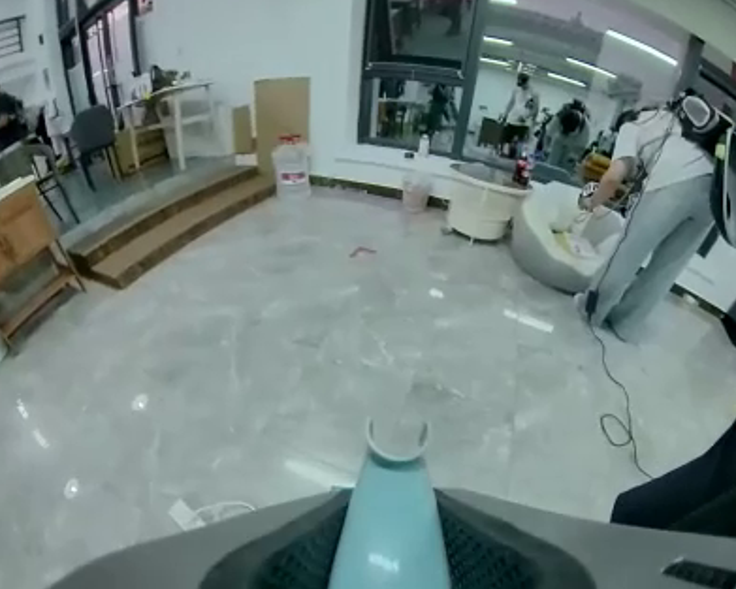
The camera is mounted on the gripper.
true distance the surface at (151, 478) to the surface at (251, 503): 34.0 cm
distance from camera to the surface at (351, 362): 103.6 cm
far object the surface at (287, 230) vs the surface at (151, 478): the surface at (287, 230)
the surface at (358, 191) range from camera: 259.7 cm
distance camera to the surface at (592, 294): 127.2 cm
